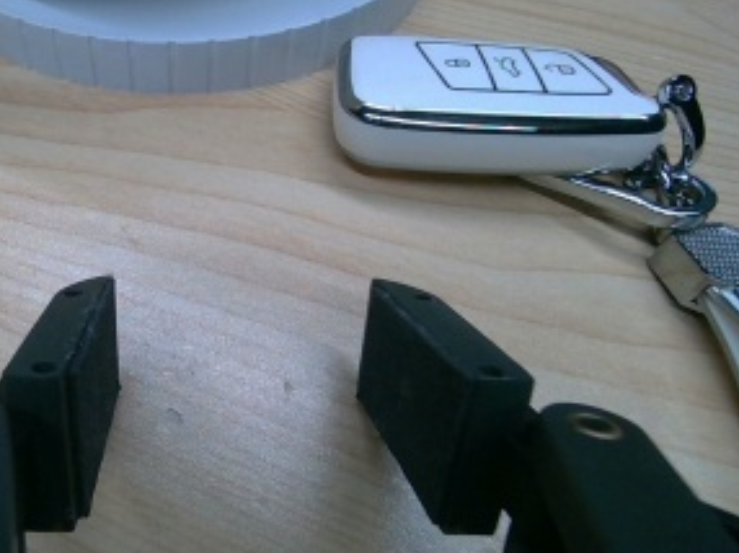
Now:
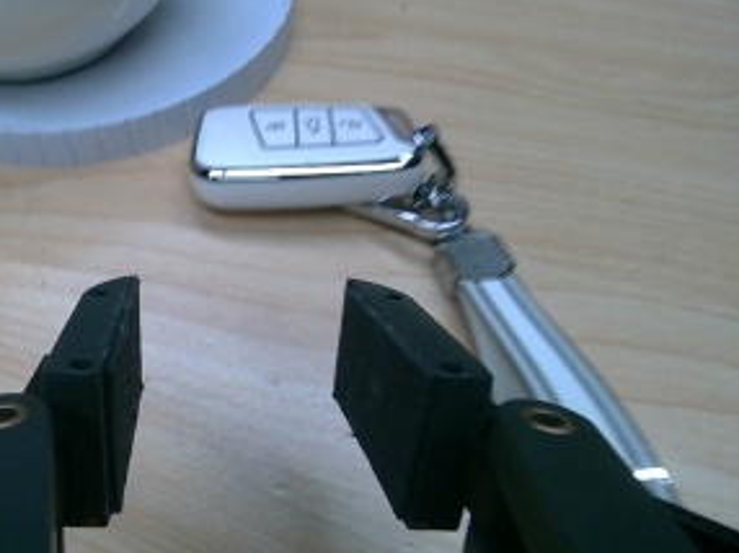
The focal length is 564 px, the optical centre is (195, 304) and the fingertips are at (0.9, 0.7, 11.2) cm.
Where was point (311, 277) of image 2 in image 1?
[483, 263]
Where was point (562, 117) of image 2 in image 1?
out of view
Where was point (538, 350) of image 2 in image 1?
out of view
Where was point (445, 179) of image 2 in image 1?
[685, 154]
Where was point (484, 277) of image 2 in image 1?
[732, 287]
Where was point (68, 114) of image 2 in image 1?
[173, 24]
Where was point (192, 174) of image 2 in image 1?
[342, 115]
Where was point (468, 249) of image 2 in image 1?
[712, 248]
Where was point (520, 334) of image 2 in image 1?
out of view
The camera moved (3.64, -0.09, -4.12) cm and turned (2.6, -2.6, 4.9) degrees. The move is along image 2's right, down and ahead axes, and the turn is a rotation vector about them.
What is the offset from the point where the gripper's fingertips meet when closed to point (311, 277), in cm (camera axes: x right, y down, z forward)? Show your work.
In image 1: (483, 263)
Lens distortion: small
With the camera's turn undone = (483, 263) rotated by (-2.6, 2.6, -4.9) degrees = (511, 262)
Shift in x = 511 - 311 = 200 px
Pixels from centre = 511 - 195 = 316 px
Depth = (focal length · move right - pixels from centre · move ahead) / shift = (564 · 3.64 - 316 · (-4.12)) / 200 = (2052.96 - (-1301.92)) / 200 = 3354.88 / 200 = 16.8 cm
Right of the camera = (x - centre x) · depth / focal length = (311 - 195) · 16.8 / 564 = 3.5 cm
Down from the camera = (y - centre y) · depth / focal length = (277 - 304) · 16.8 / 564 = -0.8 cm
Offset = (right, down, depth) - fingertips = (3.5, -0.8, 16.8) - (0.9, 0.7, 11.2) = (2.6, -1.5, 5.6) cm
If I closed now, would that point be between the fingertips? no
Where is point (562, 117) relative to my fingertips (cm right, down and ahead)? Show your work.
In image 1: out of view, so can't triangulate
Depth by eye ≈ 18.8 cm
Right of the camera ≈ 12.4 cm
Down from the camera ≈ -6.3 cm
Offset = (right, down, depth) - fingertips = (12.4, -6.3, 18.8) - (0.9, 0.7, 11.2) = (11.5, -7.0, 7.6) cm
If I closed now, would that point be between the fingertips? no
